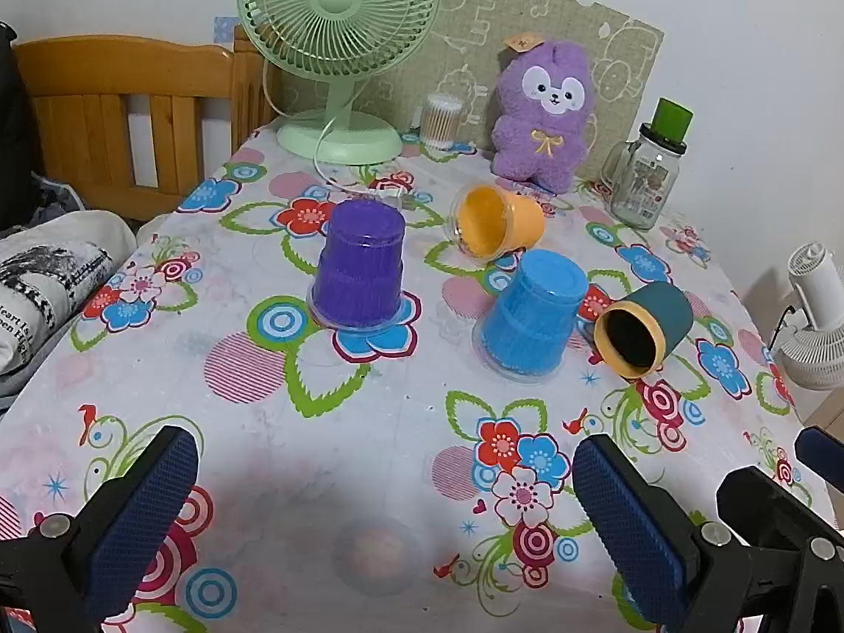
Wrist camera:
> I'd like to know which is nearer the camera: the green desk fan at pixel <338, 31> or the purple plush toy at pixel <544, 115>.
green desk fan
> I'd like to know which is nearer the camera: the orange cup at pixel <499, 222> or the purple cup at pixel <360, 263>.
purple cup
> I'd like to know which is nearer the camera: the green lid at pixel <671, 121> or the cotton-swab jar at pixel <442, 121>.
green lid
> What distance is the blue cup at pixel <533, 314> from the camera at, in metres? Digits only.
0.296
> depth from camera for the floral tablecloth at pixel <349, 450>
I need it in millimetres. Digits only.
265
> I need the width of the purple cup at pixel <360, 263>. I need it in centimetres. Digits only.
5.9
